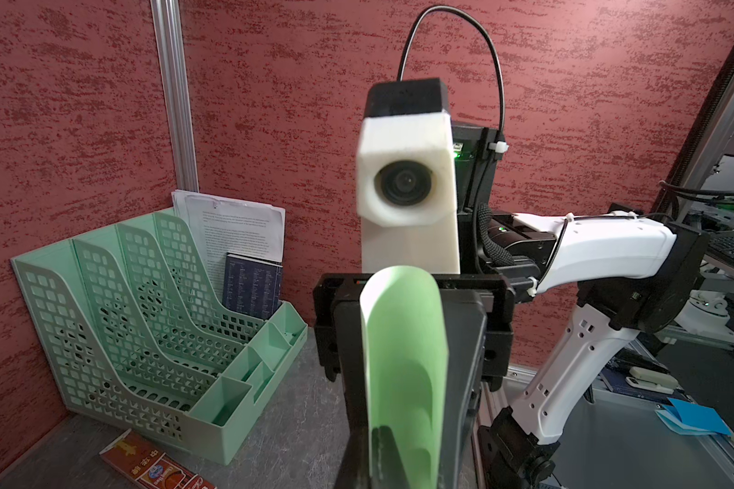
Input: If a scanner read this picture from top to bottom, which of the dark blue booklet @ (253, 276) or the red packet @ (176, 486) would get scanned first?
Output: The dark blue booklet.
Input: With focus locked on the dark blue booklet, does the red packet @ (176, 486) sit in front of the focus or behind the focus?
Output: In front of the focus.
Input: After mirroring the image left-to-right, is the dark blue booklet on the left or right side?
Output: Right.
Input: First claim: the red packet @ (176, 486) is not nearer the camera than the dark blue booklet. Second claim: the dark blue booklet is not nearer the camera than the red packet @ (176, 486). Which is accurate, the second claim or the first claim?
Output: The second claim.
Input: A scan reads the image's pixels row by row starting from the bottom. Which does it reach first, the red packet @ (176, 486) or the dark blue booklet?
Output: The red packet.
